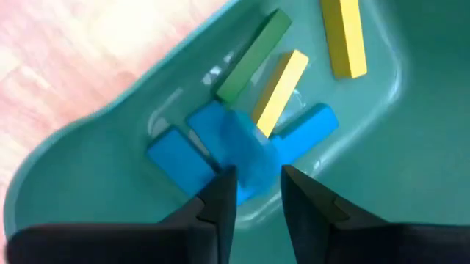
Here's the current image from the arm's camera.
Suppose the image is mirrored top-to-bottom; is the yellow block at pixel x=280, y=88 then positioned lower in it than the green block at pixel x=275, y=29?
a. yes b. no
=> b
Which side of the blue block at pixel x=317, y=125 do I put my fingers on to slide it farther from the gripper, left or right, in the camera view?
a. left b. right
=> a
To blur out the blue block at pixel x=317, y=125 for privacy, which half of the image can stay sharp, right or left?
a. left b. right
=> a
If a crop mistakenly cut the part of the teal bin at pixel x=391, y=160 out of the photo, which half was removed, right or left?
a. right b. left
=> a
